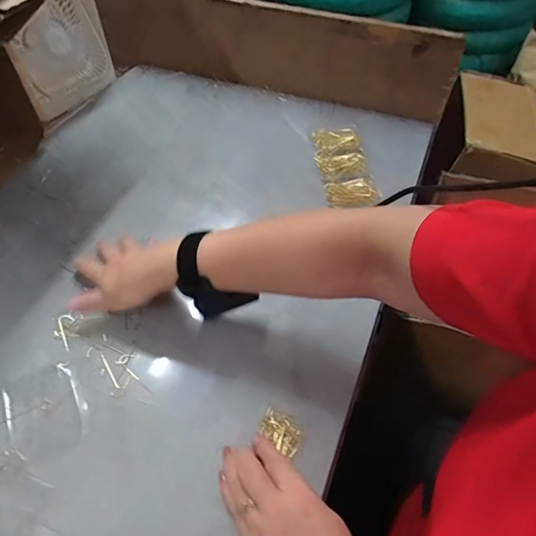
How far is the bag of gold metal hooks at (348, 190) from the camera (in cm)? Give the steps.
Edge pixels: (326, 198), (377, 191)
Physical size ≈ 7.4 cm
Size in the image = √((377 − 326)² + (198 − 191)²) = 51 px
Focal length ≈ 430 px
Distance from the camera = focal length × physical size / size in the image = 430 × 7.4 / 51 = 62.4 cm
